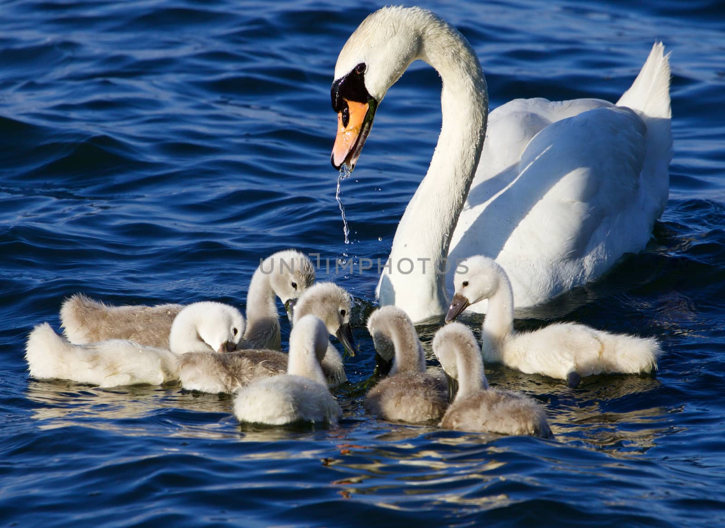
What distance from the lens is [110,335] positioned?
47.8 ft

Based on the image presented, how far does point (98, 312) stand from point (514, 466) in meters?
5.13

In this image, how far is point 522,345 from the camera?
14.3 m

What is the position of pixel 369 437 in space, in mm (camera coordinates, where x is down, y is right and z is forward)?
(963, 39, 11469)

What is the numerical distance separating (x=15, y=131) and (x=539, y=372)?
13435mm

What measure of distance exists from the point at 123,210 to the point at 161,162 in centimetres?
314

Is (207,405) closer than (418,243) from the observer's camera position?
Yes

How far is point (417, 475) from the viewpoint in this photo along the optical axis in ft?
33.9

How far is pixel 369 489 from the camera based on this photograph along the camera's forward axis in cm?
1012

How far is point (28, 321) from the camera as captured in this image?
53.0 ft

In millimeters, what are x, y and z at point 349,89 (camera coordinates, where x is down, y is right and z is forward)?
(-1291, -99, 15336)

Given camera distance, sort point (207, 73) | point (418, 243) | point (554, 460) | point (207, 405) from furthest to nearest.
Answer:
point (207, 73), point (418, 243), point (207, 405), point (554, 460)

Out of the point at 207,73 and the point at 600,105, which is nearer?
the point at 600,105

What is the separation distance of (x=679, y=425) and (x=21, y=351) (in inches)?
204

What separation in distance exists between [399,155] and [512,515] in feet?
56.8

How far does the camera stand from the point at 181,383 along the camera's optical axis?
1333cm

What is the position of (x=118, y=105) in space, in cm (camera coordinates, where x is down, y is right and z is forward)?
(-219, -339, 2864)

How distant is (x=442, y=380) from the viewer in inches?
509

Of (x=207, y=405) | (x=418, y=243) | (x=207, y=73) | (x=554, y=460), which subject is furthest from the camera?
(x=207, y=73)

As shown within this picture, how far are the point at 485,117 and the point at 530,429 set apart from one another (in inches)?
229

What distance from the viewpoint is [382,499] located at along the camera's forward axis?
32.6 ft

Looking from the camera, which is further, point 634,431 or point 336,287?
point 336,287

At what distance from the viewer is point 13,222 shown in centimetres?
2056
